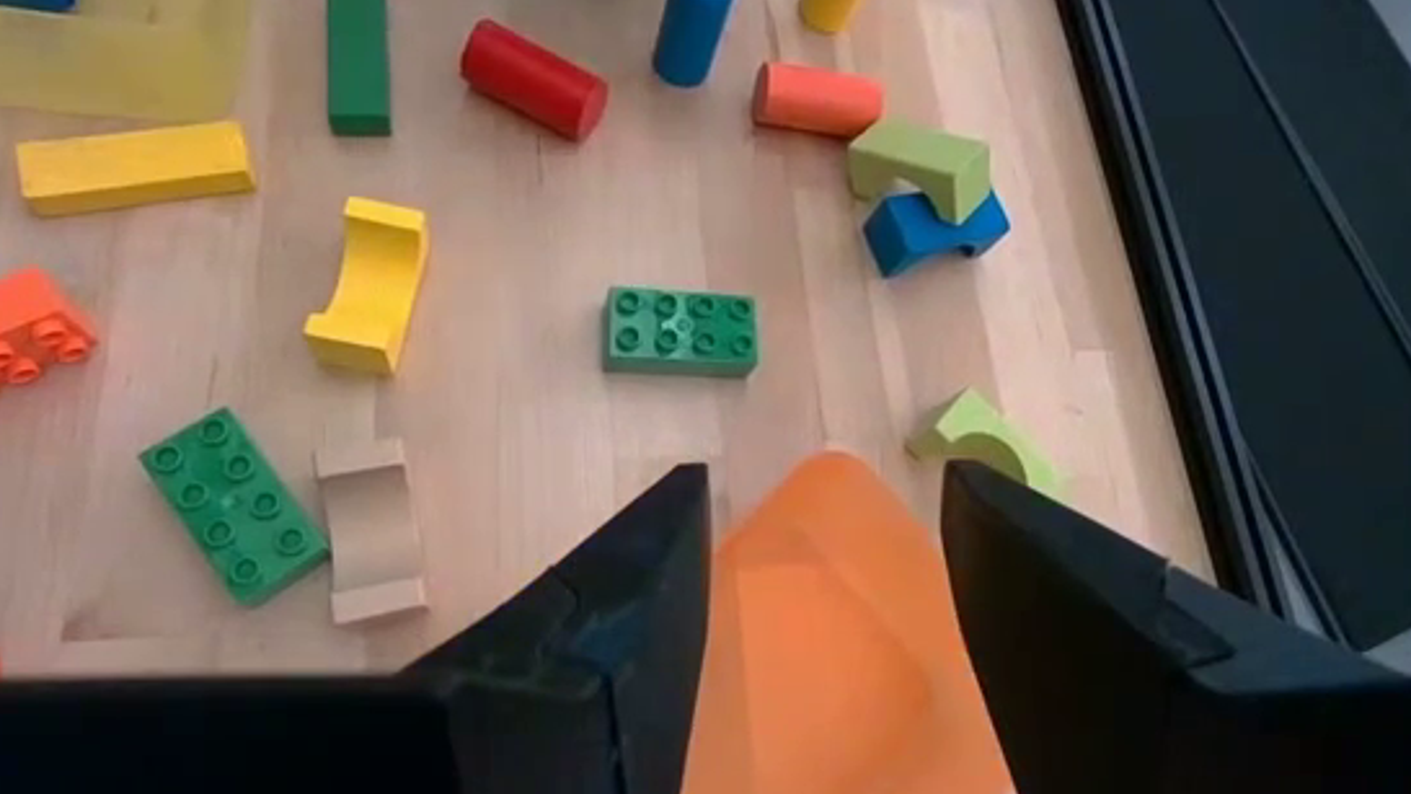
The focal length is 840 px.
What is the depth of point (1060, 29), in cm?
51.8
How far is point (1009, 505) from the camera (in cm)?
8.9
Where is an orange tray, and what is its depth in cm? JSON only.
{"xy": [841, 738], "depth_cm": 33.6}
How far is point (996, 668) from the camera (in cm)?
8.9
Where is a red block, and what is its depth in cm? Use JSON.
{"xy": [515, 73], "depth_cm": 37.2}
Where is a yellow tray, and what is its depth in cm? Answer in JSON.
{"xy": [135, 58], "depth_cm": 34.9}
